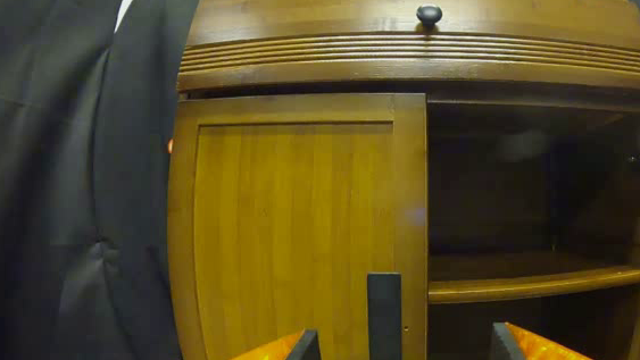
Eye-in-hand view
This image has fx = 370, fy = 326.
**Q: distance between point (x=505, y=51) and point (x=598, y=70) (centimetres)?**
About 10.9 cm apart.

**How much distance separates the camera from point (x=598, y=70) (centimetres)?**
About 28.5 cm.

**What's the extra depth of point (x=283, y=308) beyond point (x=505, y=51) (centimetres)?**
By about 5.2 cm.

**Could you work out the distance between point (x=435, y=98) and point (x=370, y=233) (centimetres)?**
Estimated: 17.0 cm.

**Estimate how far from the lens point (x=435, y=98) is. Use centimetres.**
34.7 cm, roughly.

